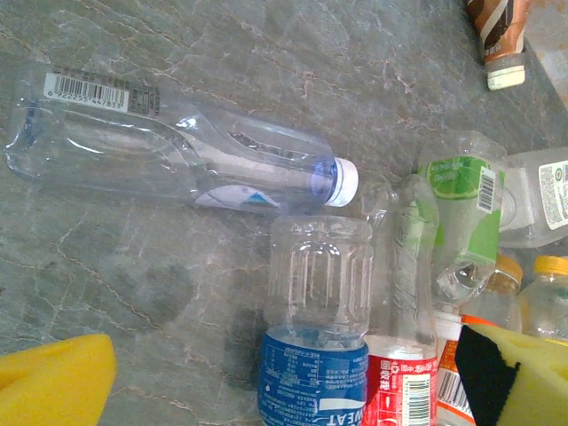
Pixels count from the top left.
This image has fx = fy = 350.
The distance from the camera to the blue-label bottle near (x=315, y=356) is 18 centimetres.
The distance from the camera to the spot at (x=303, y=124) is 26 centimetres.
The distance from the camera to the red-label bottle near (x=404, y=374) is 21 centimetres.
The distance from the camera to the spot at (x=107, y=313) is 19 centimetres.
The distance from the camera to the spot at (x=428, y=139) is 32 centimetres.
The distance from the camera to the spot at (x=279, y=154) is 19 centimetres.
